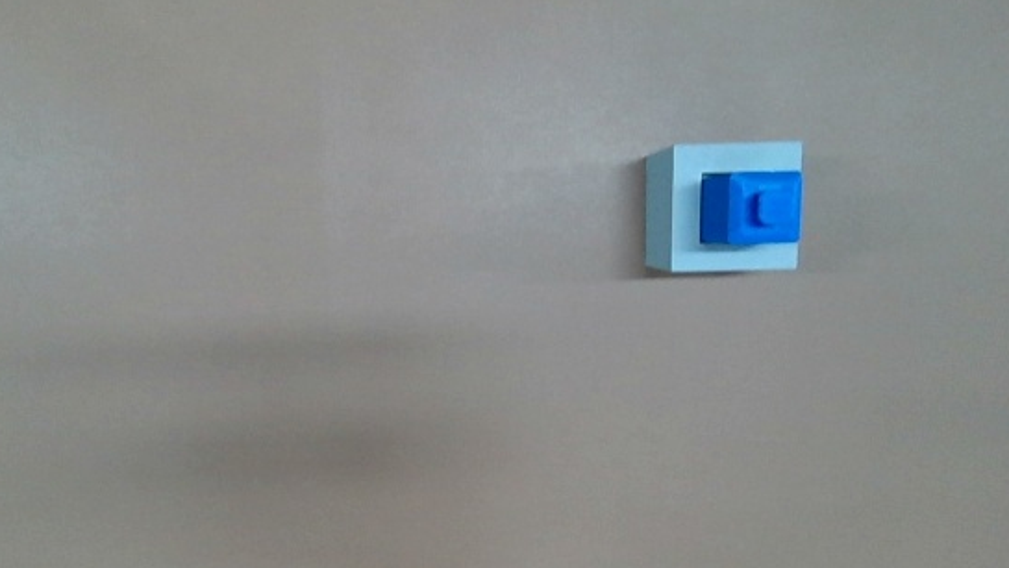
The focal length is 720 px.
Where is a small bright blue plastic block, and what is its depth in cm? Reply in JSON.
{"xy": [750, 208], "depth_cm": 45.3}
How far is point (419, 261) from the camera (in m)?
0.601
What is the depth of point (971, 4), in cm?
55.6
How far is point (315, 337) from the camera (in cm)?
61.4
